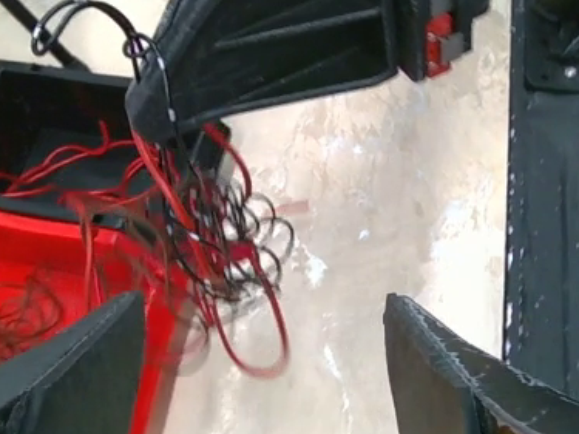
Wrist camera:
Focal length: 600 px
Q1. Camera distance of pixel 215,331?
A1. 43.8 centimetres

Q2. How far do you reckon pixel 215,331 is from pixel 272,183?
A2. 12.8 centimetres

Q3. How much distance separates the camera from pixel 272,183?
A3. 48.9 centimetres

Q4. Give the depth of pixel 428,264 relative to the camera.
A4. 45.5 centimetres

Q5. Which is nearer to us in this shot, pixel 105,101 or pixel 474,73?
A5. pixel 105,101

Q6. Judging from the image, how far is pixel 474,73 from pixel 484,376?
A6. 48.2 centimetres

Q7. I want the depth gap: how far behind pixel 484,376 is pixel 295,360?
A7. 33.5 centimetres

